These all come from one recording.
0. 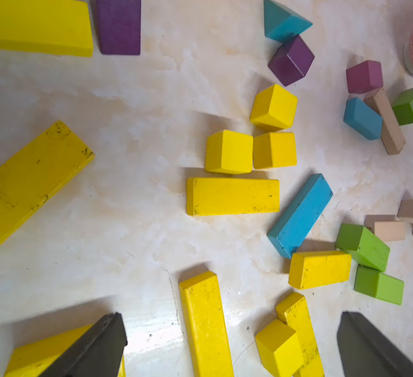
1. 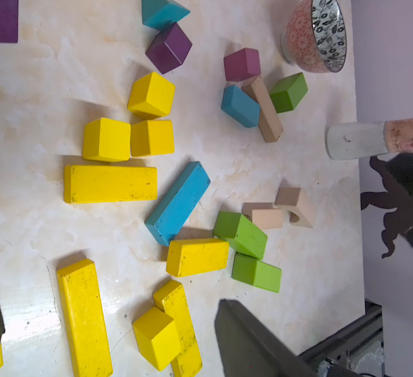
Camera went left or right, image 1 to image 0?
left
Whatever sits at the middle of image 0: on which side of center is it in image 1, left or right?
left
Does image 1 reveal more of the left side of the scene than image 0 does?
no
